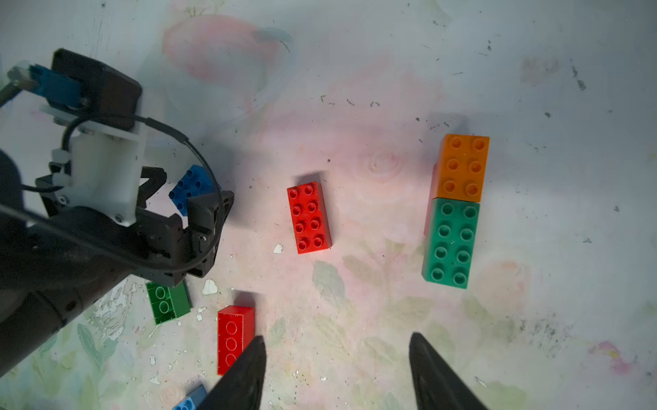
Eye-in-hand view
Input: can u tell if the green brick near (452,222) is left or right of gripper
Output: Right.
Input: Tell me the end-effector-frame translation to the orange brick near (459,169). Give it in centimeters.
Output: 10.0 centimetres to the right; 3.4 centimetres up; 11.6 centimetres forward.
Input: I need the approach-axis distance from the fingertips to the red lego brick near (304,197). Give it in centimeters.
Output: 15.1 centimetres.
